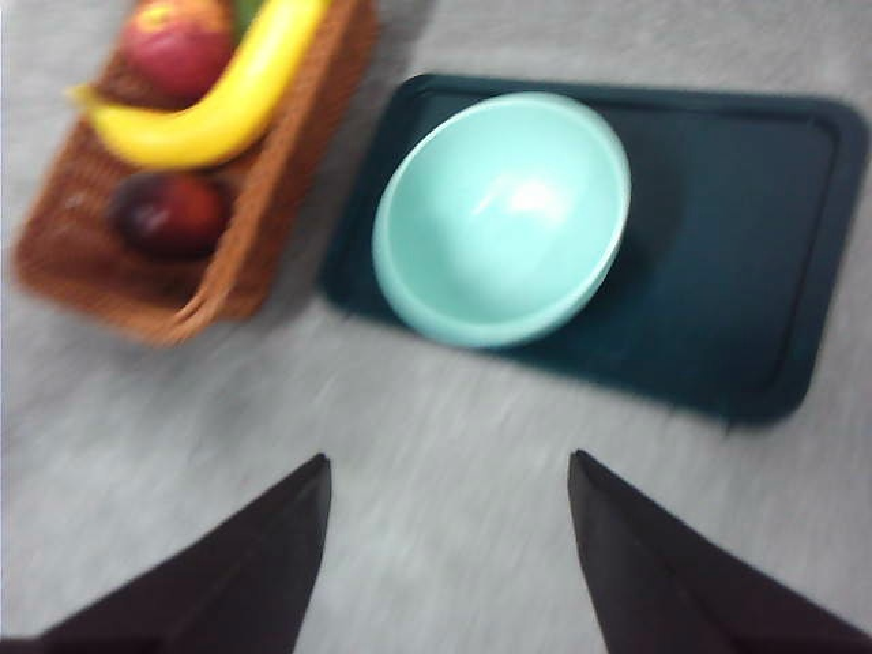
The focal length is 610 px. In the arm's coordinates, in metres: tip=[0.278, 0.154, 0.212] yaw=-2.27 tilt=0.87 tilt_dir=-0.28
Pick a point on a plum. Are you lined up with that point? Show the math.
Plum: pixel (170, 213)
Spot straight below the gripper: (621, 537)
Error right in the image ~ -0.232 m
Error up in the image ~ 0.185 m
Image right, in the arm's axes = (cos(yaw), sin(yaw)) = (cos(-2.27), sin(-2.27)) = (-0.644, -0.765)
Image up, in the arm's axes = (-sin(yaw), cos(yaw)) = (0.765, -0.644)
Move = error right * image right + error up * image up = -0.232 * (-0.644, -0.765) + 0.185 * (0.765, -0.644) = (0.291, 0.058) m
Goal = tip + move = (0.278, 0.154) + (0.291, 0.058) = (0.569, 0.212) m
Length of the move = sqrt(0.291**2 + 0.058**2) = 0.297 m
Lined up (within 0.02 m)? 0.297 >= 0.02, so no
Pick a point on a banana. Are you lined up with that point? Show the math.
Banana: pixel (220, 111)
Spot straight below the gripper: (621, 537)
Error right in the image ~ -0.211 m
Error up in the image ~ 0.257 m
Image right, in the arm's axes = (cos(yaw), sin(yaw)) = (cos(-2.27), sin(-2.27)) = (-0.644, -0.765)
Image up, in the arm's axes = (-sin(yaw), cos(yaw)) = (0.765, -0.644)
Move = error right * image right + error up * image up = -0.211 * (-0.644, -0.765) + 0.257 * (0.765, -0.644) = (0.332, -0.004) m
Goal = tip + move = (0.278, 0.154) + (0.332, -0.004) = (0.610, 0.150) m
Length of the move = sqrt(0.332**2 + (-0.004)**2) = 0.332 m
Lined up (within 0.02 m)? 0.332 >= 0.02, so no
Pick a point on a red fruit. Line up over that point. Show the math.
Red fruit: pixel (179, 41)
Spot straight below the gripper: (621, 537)
Error right in the image ~ -0.232 m
Error up in the image ~ 0.302 m
Image right, in the arm's axes = (cos(yaw), sin(yaw)) = (cos(-2.27), sin(-2.27)) = (-0.644, -0.765)
Image up, in the arm's axes = (-sin(yaw), cos(yaw)) = (0.765, -0.644)
Move = error right * image right + error up * image up = -0.232 * (-0.644, -0.765) + 0.302 * (0.765, -0.644) = (0.380, -0.017) m
Goal = tip + move = (0.278, 0.154) + (0.380, -0.017) = (0.658, 0.137) m
Length of the move = sqrt(0.380**2 + (-0.017)**2) = 0.380 m
Lined up to begin with (within 0.02 m)? 0.380 >= 0.02, so no
